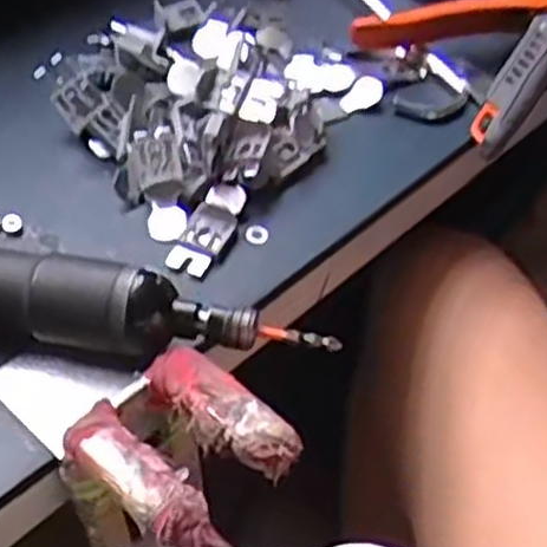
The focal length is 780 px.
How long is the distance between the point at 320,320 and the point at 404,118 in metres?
0.136

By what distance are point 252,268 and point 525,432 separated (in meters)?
0.255

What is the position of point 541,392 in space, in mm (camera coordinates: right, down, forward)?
(184, 83, 547)

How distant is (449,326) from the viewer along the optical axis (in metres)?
0.535

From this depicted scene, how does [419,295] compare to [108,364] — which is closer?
[108,364]

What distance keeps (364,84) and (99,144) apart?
169mm

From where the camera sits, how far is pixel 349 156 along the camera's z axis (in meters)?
0.498

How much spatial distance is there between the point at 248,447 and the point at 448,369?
0.274m

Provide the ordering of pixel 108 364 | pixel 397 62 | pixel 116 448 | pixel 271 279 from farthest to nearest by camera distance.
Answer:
pixel 397 62 > pixel 271 279 > pixel 108 364 > pixel 116 448

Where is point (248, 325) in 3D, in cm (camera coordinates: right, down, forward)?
(-1.1, 2.4, 35.1)

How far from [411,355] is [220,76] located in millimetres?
222

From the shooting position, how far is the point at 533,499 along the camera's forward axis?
0.559 m

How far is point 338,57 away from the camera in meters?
0.548

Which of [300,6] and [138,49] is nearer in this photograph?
[138,49]

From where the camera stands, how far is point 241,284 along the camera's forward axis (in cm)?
41.9

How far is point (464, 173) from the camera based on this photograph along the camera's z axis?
0.505 metres

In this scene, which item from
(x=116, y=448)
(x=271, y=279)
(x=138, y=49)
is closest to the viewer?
(x=116, y=448)

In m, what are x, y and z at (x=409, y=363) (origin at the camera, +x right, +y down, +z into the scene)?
(0.094, 0.063, 0.547)

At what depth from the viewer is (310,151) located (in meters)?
0.484

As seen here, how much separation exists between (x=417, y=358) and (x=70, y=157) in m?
0.263

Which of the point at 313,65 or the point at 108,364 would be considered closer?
the point at 108,364

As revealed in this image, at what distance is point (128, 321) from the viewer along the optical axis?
13.74 inches

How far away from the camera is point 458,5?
21.38 inches
